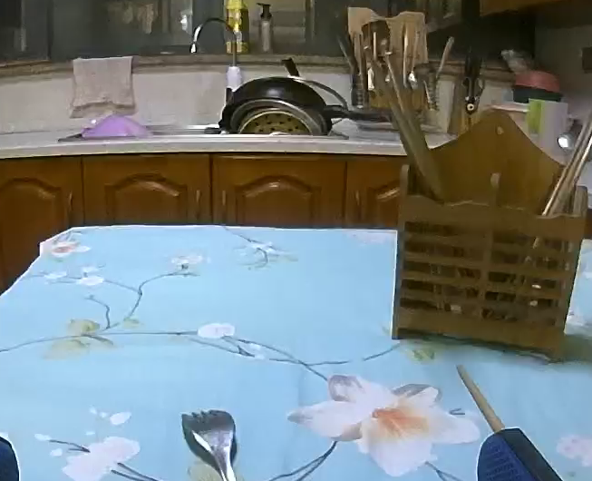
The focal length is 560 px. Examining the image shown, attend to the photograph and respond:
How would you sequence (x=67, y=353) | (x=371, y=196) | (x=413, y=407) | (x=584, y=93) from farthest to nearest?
(x=584, y=93) → (x=371, y=196) → (x=67, y=353) → (x=413, y=407)

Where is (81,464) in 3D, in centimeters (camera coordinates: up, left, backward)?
(-12.3, 11.8, -27.7)

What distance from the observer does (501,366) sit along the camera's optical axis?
1.342ft

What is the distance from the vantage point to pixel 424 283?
1.455 ft

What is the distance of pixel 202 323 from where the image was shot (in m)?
0.471

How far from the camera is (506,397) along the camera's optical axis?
36.4 cm

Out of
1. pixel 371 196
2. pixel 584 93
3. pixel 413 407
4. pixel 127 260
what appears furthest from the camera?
pixel 584 93

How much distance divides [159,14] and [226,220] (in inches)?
40.11

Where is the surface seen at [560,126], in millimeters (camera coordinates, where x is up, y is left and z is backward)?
(348, -800, -1542)

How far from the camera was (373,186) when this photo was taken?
150.4 centimetres

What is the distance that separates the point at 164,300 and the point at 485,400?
0.989 ft

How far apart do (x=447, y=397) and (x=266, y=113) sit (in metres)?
1.263

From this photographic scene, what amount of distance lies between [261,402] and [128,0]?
202.3cm

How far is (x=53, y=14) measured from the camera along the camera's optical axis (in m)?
1.957

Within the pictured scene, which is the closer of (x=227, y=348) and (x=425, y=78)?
(x=227, y=348)

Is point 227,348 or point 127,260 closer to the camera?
point 227,348

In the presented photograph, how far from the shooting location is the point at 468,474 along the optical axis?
0.935ft

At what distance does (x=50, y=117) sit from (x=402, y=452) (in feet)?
6.421

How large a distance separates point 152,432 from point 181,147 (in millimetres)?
1184

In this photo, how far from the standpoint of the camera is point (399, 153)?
1488mm

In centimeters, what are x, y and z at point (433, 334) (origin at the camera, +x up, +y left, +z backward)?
(-7.7, -11.6, -46.0)

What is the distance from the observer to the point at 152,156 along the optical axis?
1.431 meters
